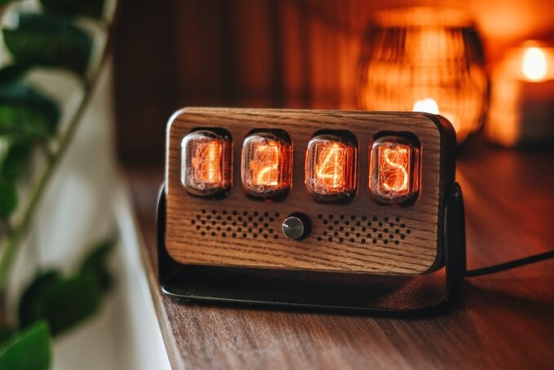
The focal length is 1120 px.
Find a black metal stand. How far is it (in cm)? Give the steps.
Pixel: (323, 283)
Edge pixels: (161, 283), (464, 270)
Apparent size = √((464 − 161)² + (283 − 270)²) = 303 px
True size ≈ 18.1 cm
Distance = focal length × true size ÷ apparent size = 1120 × 18.1 ÷ 303 = 66.9 cm
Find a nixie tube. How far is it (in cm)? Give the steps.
Pixel: (331, 167)
Edge pixels: (330, 201), (333, 132)
Apparent size = √((333 − 330)² + (201 − 132)²) = 69 px
True size ≈ 4.0 cm
Distance = focal length × true size ÷ apparent size = 1120 × 4.0 ÷ 69 = 64.9 cm
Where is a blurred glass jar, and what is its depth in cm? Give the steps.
Pixel: (424, 66)
Edge pixels: (366, 38), (486, 95)
Apparent size = √((486 − 366)² + (95 − 38)²) = 133 px
True size ≈ 13.1 cm
Distance = focal length × true size ÷ apparent size = 1120 × 13.1 ÷ 133 = 110.3 cm
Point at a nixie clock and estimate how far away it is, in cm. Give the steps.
Pixel: (312, 209)
Edge pixels: (160, 201), (461, 216)
Apparent size = √((461 − 160)² + (216 − 201)²) = 301 px
True size ≈ 17.6 cm
Distance = focal length × true size ÷ apparent size = 1120 × 17.6 ÷ 301 = 65.5 cm
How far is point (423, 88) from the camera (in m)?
1.10
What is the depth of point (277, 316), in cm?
64.2
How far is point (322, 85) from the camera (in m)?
1.25
